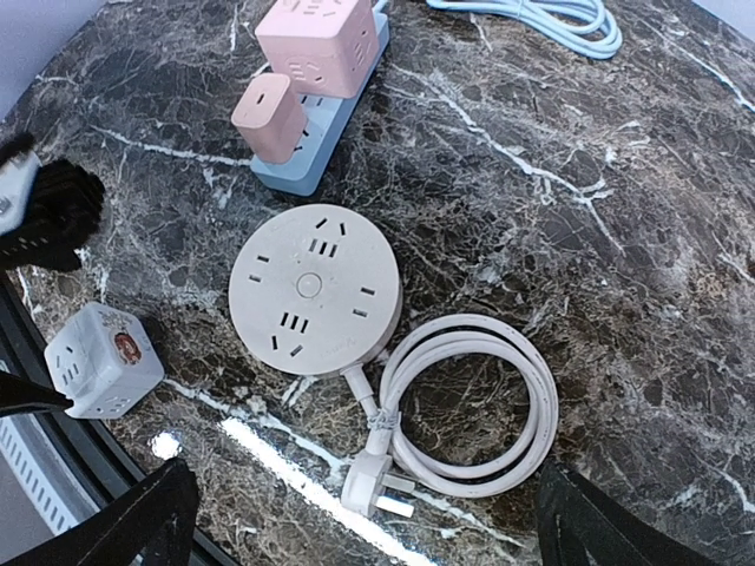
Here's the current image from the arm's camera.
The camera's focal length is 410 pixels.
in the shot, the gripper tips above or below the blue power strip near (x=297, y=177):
below
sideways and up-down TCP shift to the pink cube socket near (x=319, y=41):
left: 2.9 cm, up: 12.6 cm
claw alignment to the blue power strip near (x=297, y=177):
left: 4.5 cm, up: 4.1 cm
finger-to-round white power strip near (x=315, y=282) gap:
14.4 cm
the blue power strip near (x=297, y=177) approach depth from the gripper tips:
19.0 cm
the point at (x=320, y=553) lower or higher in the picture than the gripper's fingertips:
lower
